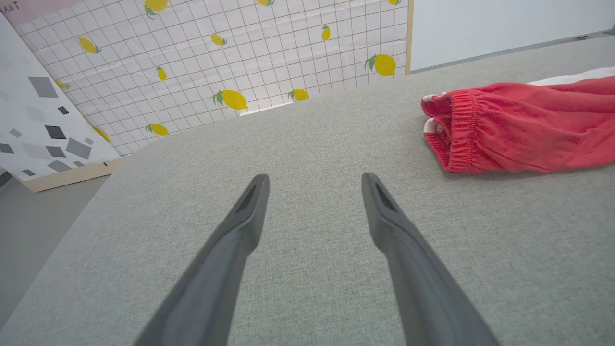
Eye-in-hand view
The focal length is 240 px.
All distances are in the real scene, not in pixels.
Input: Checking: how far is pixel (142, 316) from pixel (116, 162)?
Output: About 1.119 m
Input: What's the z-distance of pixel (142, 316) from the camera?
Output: About 0.181 m
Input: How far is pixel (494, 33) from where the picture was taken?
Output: About 1.011 m
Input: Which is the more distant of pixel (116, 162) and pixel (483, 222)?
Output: Pixel (116, 162)
